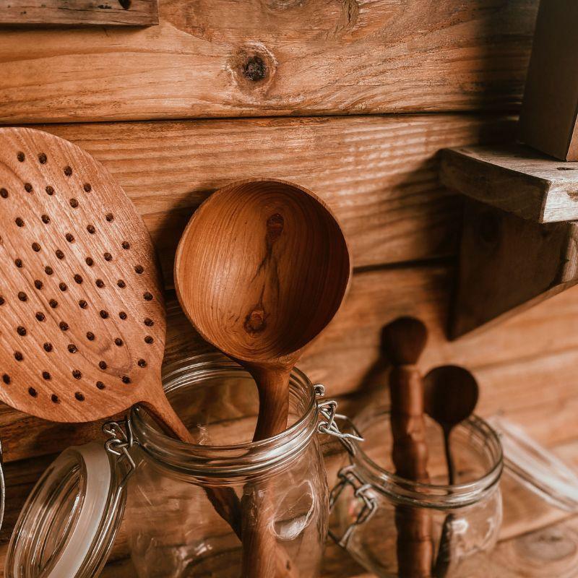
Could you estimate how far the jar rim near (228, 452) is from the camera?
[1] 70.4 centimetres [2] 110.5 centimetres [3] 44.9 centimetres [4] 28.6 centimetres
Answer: 3
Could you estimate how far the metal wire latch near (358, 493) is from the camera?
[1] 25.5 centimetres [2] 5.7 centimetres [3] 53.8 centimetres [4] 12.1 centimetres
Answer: 3
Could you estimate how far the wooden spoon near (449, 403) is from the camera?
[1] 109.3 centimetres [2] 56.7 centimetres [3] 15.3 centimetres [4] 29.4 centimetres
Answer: 2
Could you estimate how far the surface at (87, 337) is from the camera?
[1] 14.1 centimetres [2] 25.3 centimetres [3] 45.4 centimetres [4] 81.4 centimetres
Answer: 3
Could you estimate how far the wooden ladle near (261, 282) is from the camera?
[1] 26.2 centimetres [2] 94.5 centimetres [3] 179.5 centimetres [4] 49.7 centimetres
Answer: 4
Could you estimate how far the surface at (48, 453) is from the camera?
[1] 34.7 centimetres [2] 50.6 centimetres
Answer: 2
